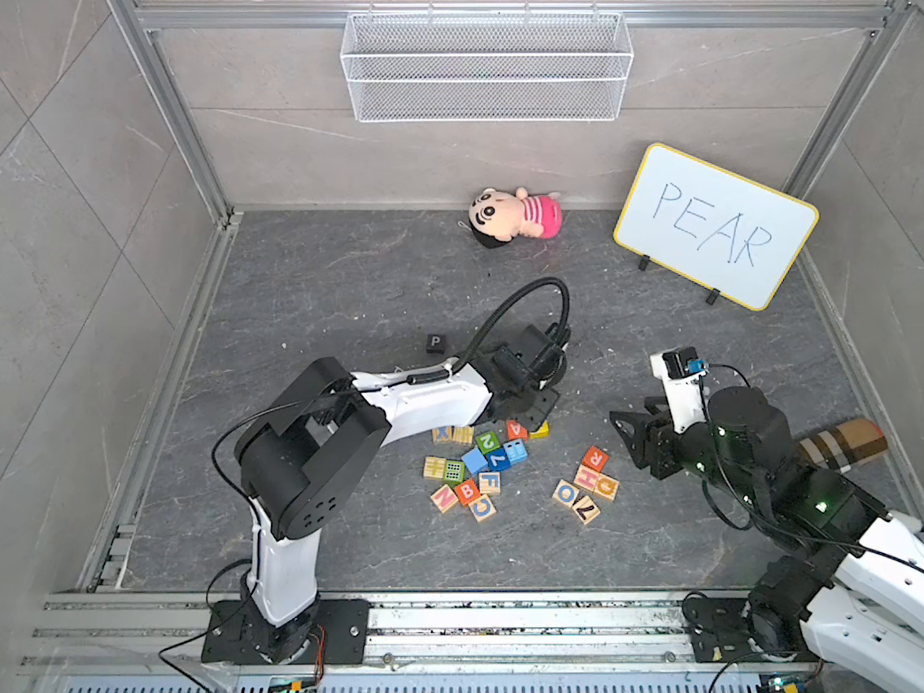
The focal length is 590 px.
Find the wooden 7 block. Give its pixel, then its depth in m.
(586, 509), 0.837 m
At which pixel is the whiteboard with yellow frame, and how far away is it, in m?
(739, 237), 1.025 m
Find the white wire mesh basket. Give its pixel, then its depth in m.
(564, 75), 0.955 m
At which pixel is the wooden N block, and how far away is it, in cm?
(446, 498), 84.9 cm
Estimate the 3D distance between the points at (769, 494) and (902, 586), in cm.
11.6
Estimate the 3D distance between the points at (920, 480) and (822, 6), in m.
0.76
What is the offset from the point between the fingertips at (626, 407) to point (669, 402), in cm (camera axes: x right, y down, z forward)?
2.5, -3.0, -9.5
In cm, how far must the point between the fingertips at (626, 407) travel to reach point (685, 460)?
12.0
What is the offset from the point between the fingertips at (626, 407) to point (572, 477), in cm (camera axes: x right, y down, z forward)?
-5.7, 12.6, 9.5
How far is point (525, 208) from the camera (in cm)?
114.3
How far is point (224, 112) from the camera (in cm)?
109.3
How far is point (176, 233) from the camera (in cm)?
111.0
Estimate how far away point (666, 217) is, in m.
1.08
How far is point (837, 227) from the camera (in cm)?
112.7
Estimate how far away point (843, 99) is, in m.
1.05
